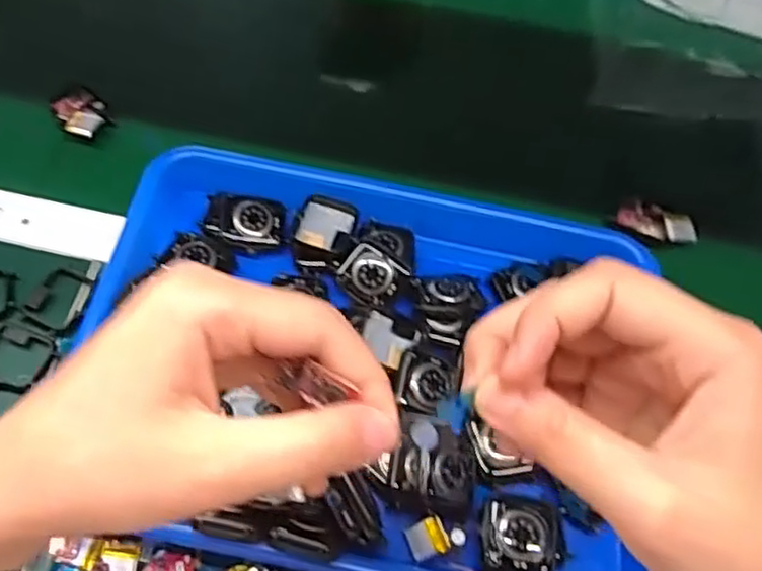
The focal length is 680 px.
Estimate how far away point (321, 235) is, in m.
0.414
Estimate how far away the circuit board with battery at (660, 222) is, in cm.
47.1
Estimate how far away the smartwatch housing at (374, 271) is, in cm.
41.0
